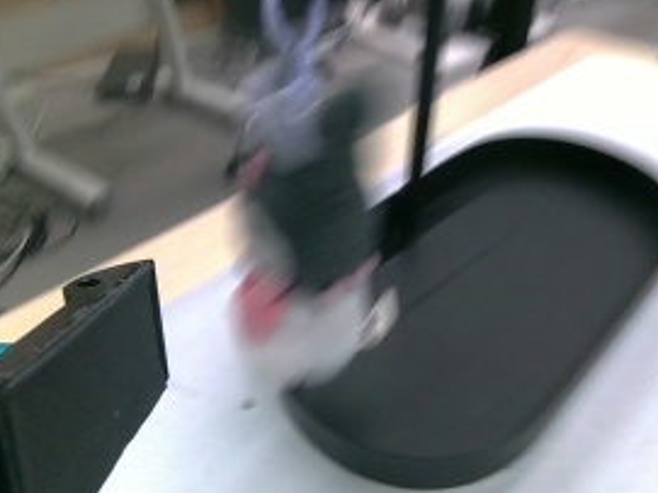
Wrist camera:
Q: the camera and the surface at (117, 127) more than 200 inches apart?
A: Nope.
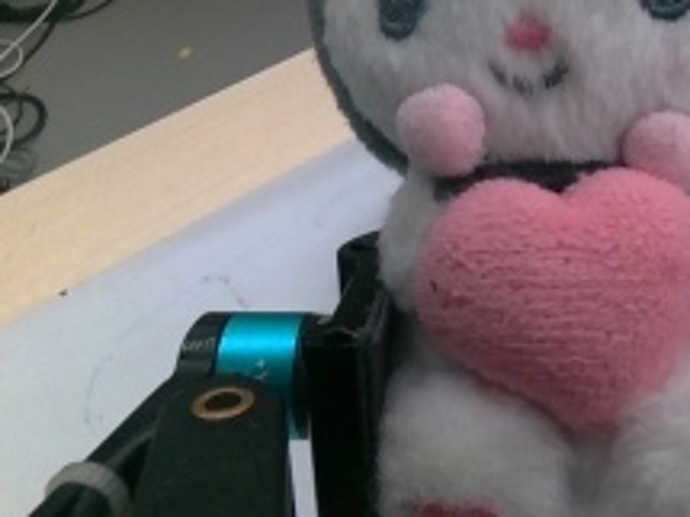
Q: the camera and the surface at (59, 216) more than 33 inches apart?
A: Nope.
